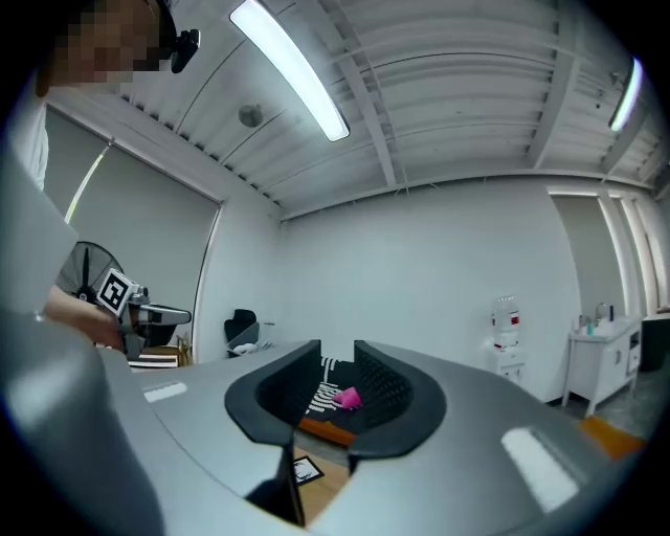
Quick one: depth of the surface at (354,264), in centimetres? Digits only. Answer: 193.8
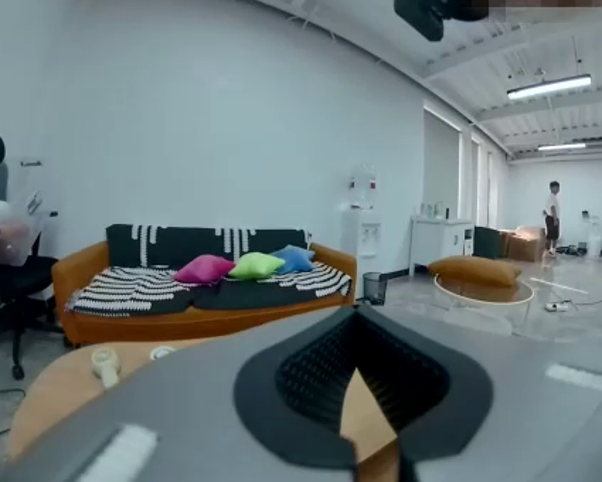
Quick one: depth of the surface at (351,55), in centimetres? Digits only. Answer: 178.6
